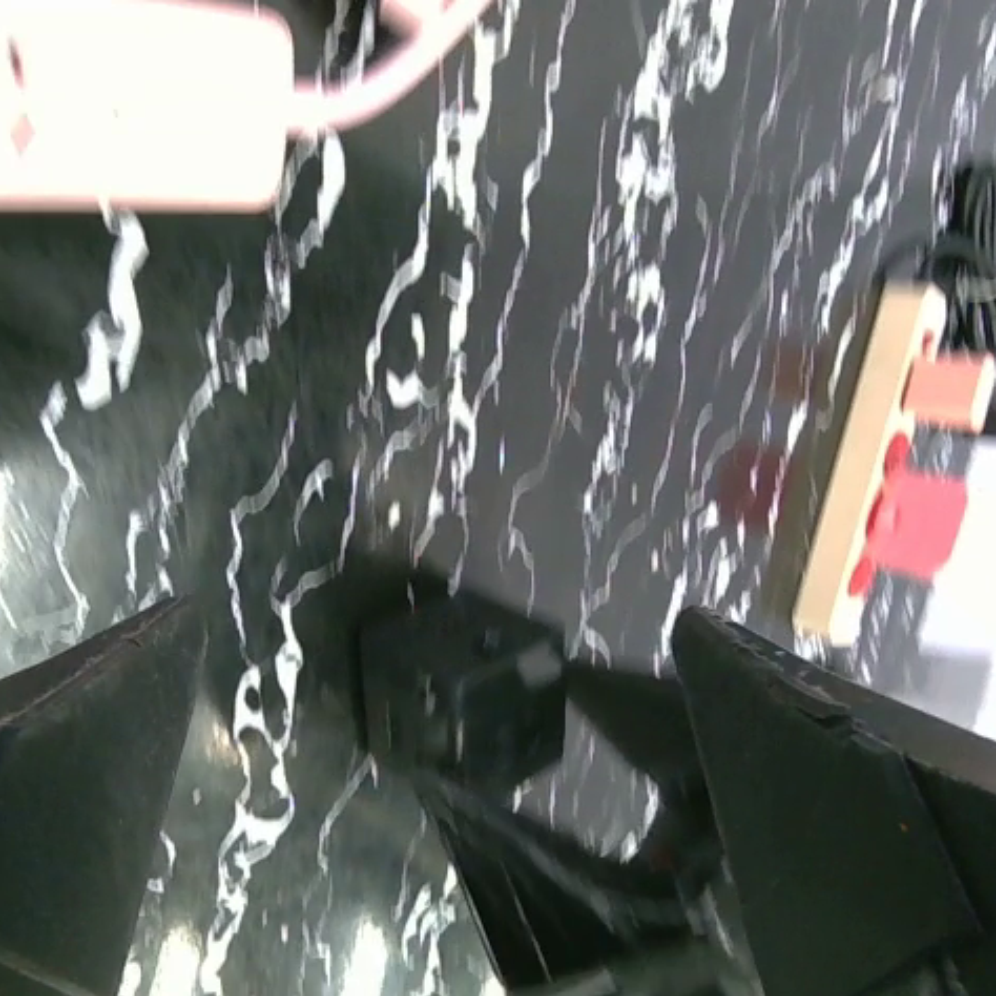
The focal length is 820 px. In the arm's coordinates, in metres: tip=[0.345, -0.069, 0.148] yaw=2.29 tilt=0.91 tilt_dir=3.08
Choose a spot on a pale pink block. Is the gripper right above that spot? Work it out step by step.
Pale pink block: pixel (28, 106)
Spot straight below the gripper: (137, 483)
Gap right in the image: about -0.030 m
Gap up in the image: about 0.096 m
Image right, in the arm's axes = (cos(yaw), sin(yaw)) = (cos(2.29), sin(2.29)) = (-0.659, 0.752)
Image up, in the arm's axes = (-sin(yaw), cos(yaw)) = (-0.752, -0.659)
Move = gap right * image right + gap up * image up = -0.030 * (-0.659, 0.752) + 0.096 * (-0.752, -0.659) = (-0.052, -0.086) m
Goal = tip + move = (0.345, -0.069) + (-0.052, -0.086) = (0.293, -0.155) m
Length of the move = sqrt((-0.052)^2 + (-0.086)^2) = 0.100 m
Lined up (within 0.02 m)? 0.100 >= 0.02, so no
